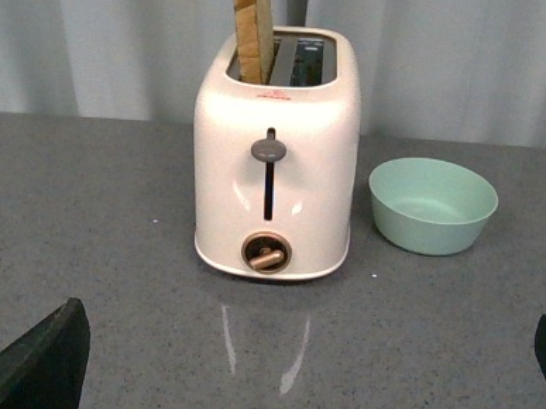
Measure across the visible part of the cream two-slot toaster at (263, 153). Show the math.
Actual size ≈ 12.0 cm
Opposite edges: (195, 153), (356, 153)
Size in the image = 356 - 195 = 161 px
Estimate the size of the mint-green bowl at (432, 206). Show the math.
Actual size ≈ 11.3 cm
Opposite edges: (373, 206), (495, 206)
Size in the image = 495 - 373 = 122 px
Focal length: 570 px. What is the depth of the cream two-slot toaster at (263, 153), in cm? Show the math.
Distance = focal length · actual size / size in the image = 570 · 12.0 / 161 = 42.5 cm
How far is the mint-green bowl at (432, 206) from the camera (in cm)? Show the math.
Distance = focal length · actual size / size in the image = 570 · 11.3 / 122 = 52.8 cm
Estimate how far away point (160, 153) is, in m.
0.691
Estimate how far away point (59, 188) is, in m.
0.612
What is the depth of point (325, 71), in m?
0.468
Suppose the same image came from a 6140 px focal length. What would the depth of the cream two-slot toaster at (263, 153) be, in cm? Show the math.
Distance = focal length · actual size / size in the image = 6140 · 12.0 / 161 = 457.6 cm
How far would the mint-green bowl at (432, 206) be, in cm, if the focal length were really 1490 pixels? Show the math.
Distance = focal length · actual size / size in the image = 1490 · 11.3 / 122 = 138.0 cm
